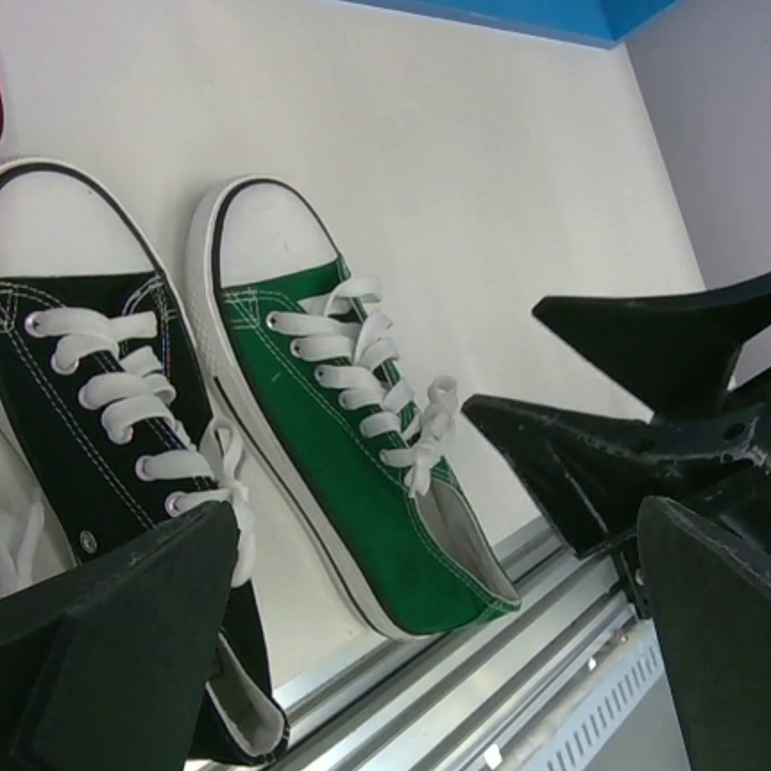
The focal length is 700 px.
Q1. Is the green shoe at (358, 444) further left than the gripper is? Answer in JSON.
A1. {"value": true}

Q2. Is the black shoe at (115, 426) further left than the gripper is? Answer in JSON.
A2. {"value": true}

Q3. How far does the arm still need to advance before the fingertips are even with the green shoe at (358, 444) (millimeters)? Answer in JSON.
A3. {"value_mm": 131}

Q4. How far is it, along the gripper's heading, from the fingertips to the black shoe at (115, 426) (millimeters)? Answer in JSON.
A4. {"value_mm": 76}

